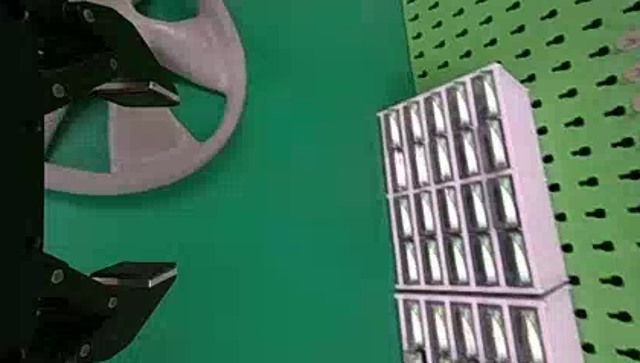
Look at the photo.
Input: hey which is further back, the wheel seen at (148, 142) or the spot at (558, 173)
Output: The spot at (558, 173) is the more distant one.
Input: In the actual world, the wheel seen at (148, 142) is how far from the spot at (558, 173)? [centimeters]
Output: About 60.1 cm, straight-line.
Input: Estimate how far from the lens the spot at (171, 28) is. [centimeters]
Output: I'd say 34.0 cm.
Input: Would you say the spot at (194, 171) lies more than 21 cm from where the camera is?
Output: Yes.
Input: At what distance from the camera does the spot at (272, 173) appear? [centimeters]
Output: Looks like 44.4 cm.
